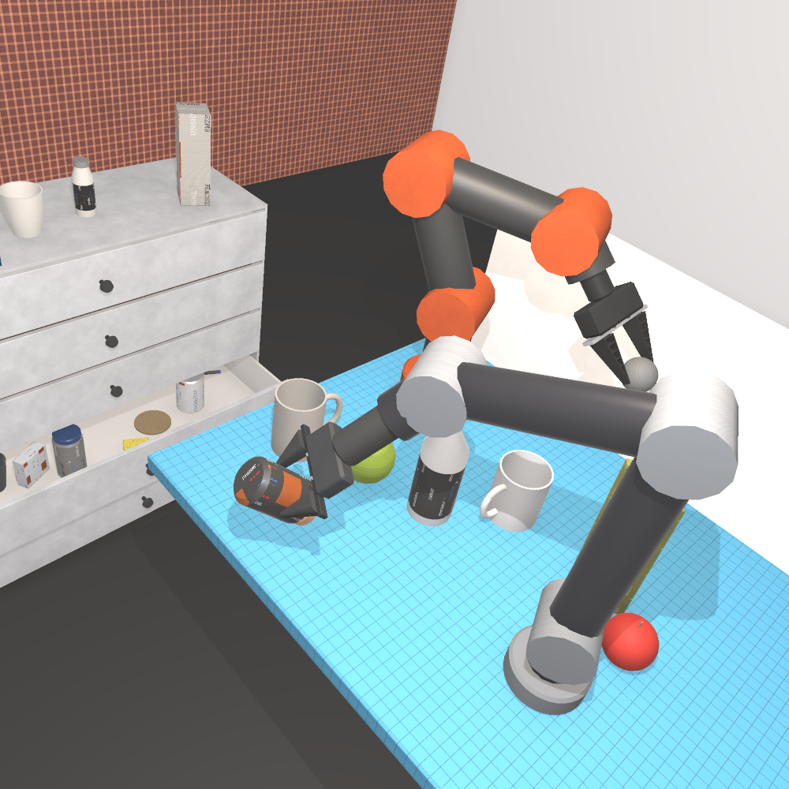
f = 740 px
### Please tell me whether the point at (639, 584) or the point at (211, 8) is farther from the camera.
The point at (211, 8)

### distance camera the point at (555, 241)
1082 mm

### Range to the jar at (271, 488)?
862 mm

